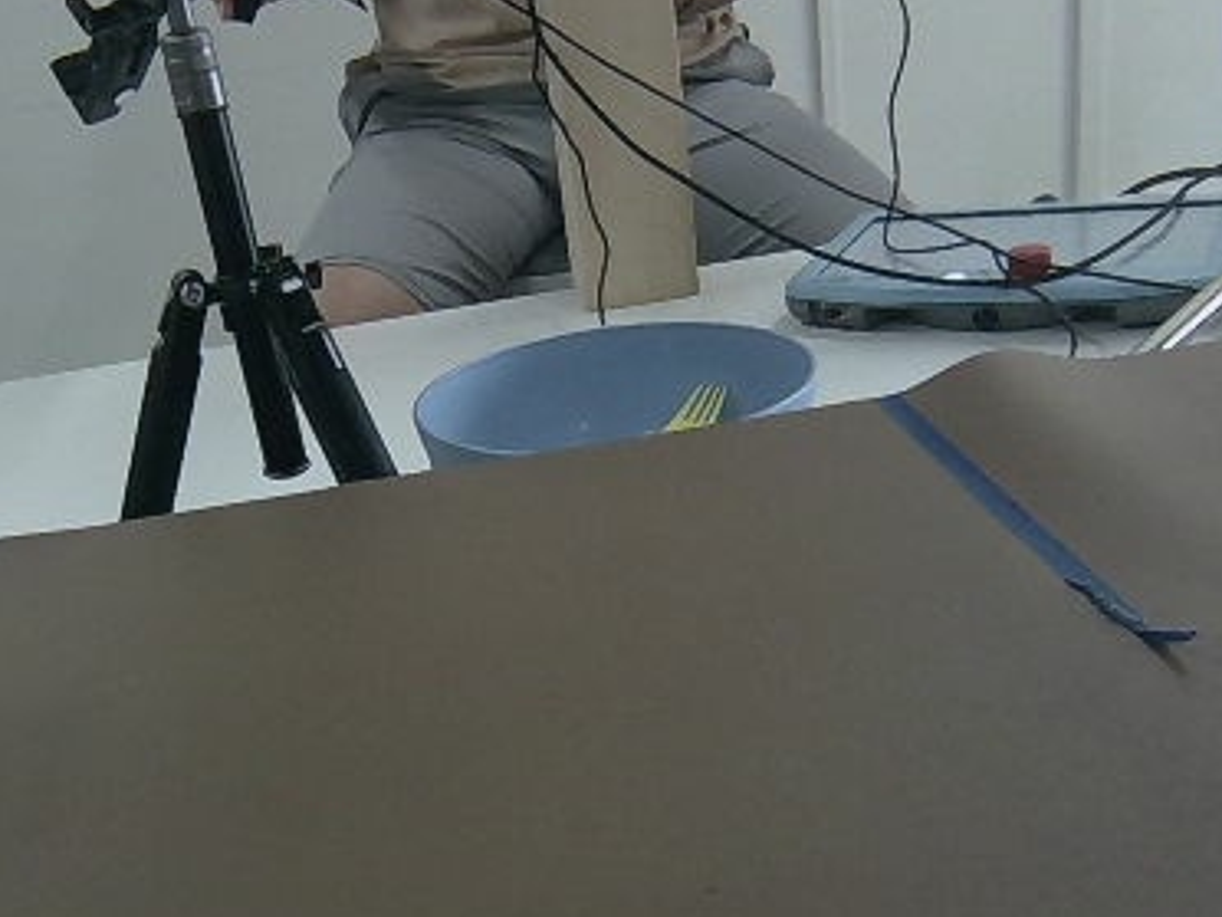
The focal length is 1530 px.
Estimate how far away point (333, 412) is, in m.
0.683
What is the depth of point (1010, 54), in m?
2.430
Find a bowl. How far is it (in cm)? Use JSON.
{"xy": [596, 386], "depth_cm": 82.1}
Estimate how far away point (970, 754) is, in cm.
40.0
